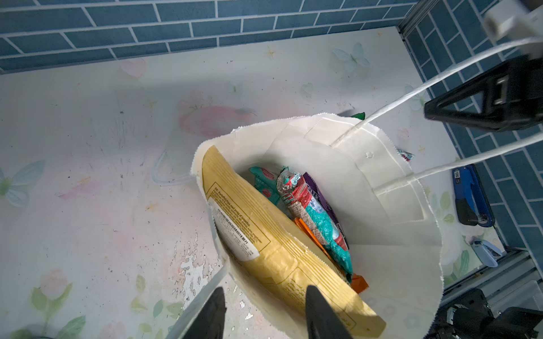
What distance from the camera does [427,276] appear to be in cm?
18.6

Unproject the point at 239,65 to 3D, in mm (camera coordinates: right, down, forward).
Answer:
(-66, -289, 493)

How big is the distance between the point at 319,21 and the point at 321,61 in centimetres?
10.9

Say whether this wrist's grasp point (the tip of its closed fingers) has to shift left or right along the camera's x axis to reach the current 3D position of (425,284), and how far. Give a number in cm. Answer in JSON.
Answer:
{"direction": "right", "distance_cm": 15.7}

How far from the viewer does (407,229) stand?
0.210m

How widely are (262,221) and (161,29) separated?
51.3cm

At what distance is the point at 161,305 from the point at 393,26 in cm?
100.4

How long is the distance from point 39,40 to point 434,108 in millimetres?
711

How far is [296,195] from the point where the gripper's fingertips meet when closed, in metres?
0.168

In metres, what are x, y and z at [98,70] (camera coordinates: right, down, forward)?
(-0.372, -0.242, 0.429)

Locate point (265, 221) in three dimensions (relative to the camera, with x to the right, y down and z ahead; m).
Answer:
(0.001, 0.028, 0.161)

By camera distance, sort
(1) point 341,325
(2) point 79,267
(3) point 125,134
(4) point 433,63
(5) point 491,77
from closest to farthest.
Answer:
(1) point 341,325 < (5) point 491,77 < (2) point 79,267 < (3) point 125,134 < (4) point 433,63

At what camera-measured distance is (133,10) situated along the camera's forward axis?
1.277ft

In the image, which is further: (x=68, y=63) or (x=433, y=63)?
(x=433, y=63)

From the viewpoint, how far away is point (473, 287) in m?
0.477

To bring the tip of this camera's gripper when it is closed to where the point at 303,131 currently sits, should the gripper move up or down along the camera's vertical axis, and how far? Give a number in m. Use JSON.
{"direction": "up", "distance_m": 0.108}

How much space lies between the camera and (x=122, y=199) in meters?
0.381

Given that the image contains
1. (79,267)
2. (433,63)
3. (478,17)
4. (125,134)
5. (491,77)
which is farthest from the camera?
(433,63)

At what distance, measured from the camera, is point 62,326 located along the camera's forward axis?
0.325 metres

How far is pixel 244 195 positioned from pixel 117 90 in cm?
45.4

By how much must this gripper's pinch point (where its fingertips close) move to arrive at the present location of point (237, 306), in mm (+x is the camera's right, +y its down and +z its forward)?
(-51, 172, 281)

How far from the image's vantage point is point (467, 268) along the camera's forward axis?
19.07 inches

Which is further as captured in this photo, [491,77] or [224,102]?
[224,102]

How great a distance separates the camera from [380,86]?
1.856 ft

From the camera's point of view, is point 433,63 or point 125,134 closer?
point 125,134

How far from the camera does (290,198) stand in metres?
0.256

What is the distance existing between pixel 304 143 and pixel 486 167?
2.236 ft
